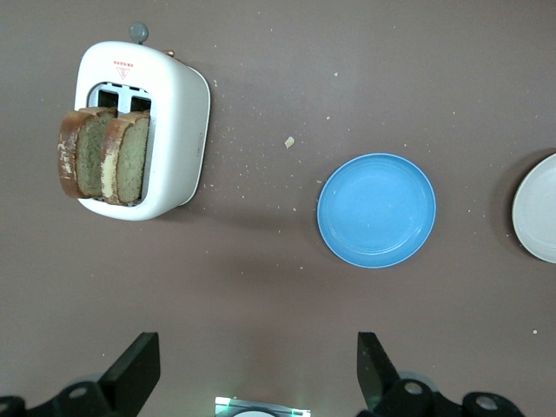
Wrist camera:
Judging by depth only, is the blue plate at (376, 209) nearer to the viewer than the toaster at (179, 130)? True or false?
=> false
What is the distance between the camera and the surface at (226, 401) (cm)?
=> about 69.1 centimeters
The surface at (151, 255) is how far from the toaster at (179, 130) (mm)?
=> about 288 millimeters
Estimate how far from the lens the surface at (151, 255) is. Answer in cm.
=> about 62.8 centimeters
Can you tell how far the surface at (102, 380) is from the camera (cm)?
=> about 11.4 centimeters
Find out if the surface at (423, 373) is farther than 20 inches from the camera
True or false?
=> true
